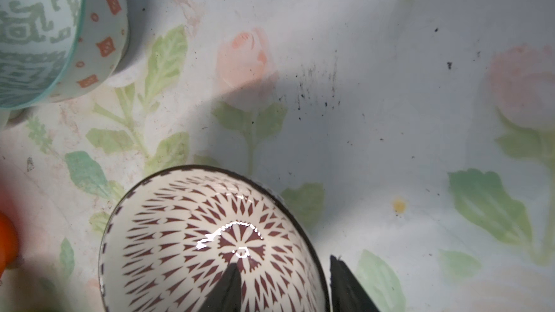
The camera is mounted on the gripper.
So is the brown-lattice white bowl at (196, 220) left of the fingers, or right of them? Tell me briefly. The brown-lattice white bowl lies to the gripper's left.
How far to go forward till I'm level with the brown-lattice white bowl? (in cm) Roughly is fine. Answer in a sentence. Ignoring sideways offset, the brown-lattice white bowl is ahead of the fingertips along the gripper's axis by 4 cm.
